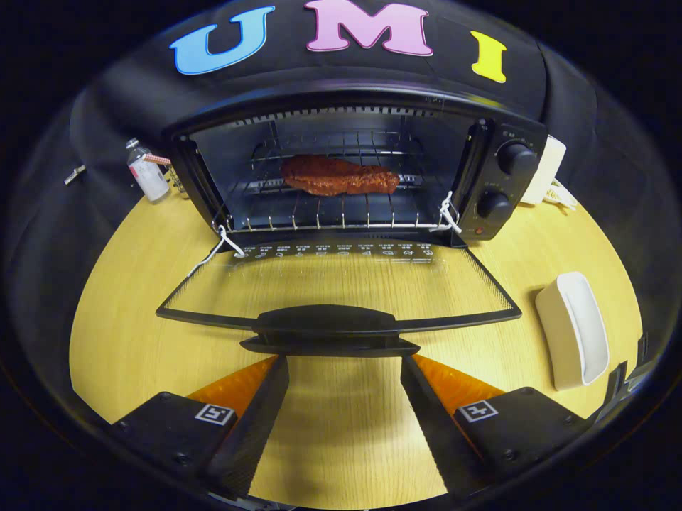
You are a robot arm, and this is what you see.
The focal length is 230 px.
**Question:** How far off is the surface at (217, 350) from the surface at (231, 346) in meters? Number only.
**Answer:** 0.017

**Question:** the depth at the surface at (541, 297) in meters? Number only.
**Answer:** 0.192

**Question:** What is the Euclidean distance between the surface at (195, 336) and the surface at (379, 258) in meters? Number only.
**Answer:** 0.231

**Question:** Depth of the surface at (231, 346) from the viewer in meters? Number only.
**Answer:** 0.198

**Question:** Could you estimate how far the surface at (268, 135) is from the camera in meters? Number only.
**Answer:** 0.338

**Question:** Has the surface at (379, 258) got more than 0.6 m of space between it and the camera?
**Answer:** nope

**Question:** Estimate how far from the lens the surface at (444, 312) is. Report lengths in meters. Number only.
**Answer:** 0.209

